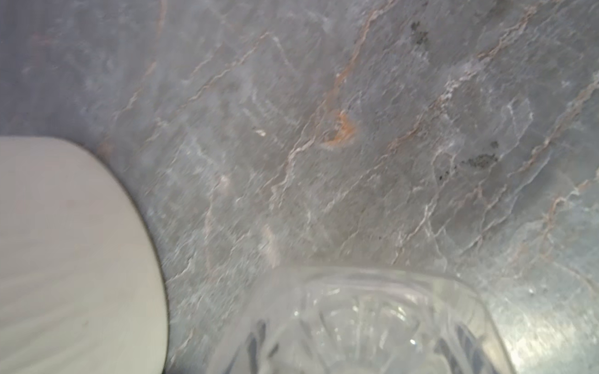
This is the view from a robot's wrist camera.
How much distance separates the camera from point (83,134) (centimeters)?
Approximately 25.8 cm
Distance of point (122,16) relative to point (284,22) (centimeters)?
Approximately 12.1 cm
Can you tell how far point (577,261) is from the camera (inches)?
Approximately 4.2 in
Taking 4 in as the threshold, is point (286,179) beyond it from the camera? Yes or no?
Yes
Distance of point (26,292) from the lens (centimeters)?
Approximately 17.9 cm
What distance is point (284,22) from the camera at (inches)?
Approximately 6.2 in
